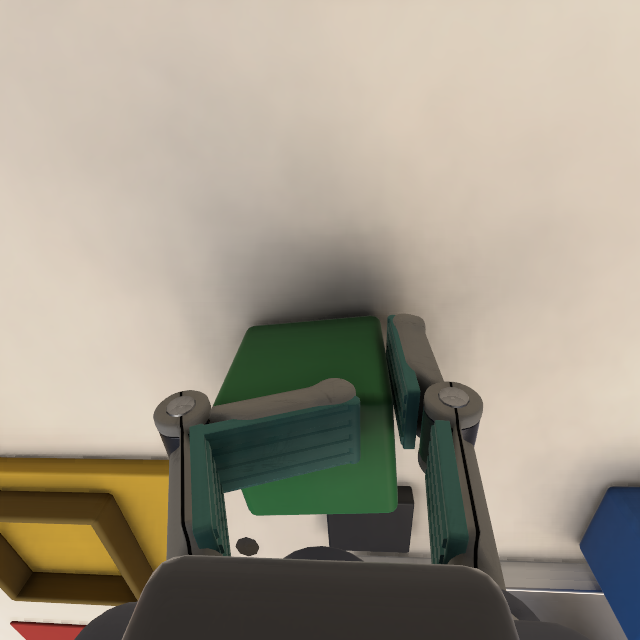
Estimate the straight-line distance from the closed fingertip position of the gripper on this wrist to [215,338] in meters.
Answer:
0.069

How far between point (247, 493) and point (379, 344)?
0.076 metres

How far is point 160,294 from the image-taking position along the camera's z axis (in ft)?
0.533

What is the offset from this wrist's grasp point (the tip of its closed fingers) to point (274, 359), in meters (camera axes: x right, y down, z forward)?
(-0.026, -0.001, 0.003)

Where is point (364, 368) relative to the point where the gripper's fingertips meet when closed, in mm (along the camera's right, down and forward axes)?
(7, 1, -9)

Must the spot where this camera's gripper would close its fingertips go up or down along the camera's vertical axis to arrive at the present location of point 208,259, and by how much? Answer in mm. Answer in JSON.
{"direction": "up", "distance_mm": 41}

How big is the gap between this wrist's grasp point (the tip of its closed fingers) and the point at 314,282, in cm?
3.9

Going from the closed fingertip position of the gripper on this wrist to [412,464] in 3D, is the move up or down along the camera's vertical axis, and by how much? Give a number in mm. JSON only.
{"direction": "down", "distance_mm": 65}

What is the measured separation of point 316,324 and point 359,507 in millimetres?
73

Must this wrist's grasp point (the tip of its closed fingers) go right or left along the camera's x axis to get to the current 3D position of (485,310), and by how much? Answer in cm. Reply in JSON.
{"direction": "right", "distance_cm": 6.1}

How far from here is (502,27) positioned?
10.9 centimetres

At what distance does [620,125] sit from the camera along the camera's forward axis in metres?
0.120

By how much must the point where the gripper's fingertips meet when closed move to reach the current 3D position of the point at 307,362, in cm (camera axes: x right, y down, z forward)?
(-1.3, 0.0, -0.1)

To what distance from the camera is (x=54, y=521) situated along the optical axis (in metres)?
0.204

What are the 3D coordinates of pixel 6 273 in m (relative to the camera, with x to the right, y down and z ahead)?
(-0.138, -0.020, 0.162)

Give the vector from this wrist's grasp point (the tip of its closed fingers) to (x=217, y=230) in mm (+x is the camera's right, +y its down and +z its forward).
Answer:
(-49, -51, 11)

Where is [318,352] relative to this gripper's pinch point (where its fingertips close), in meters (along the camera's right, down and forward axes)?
(-0.009, -0.004, 0.004)

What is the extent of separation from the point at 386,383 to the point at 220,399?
55 millimetres

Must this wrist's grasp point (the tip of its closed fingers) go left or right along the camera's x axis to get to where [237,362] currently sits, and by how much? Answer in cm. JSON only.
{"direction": "left", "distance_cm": 4.0}

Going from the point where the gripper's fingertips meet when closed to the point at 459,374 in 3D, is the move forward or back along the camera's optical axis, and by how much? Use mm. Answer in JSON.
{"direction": "forward", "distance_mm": 38}
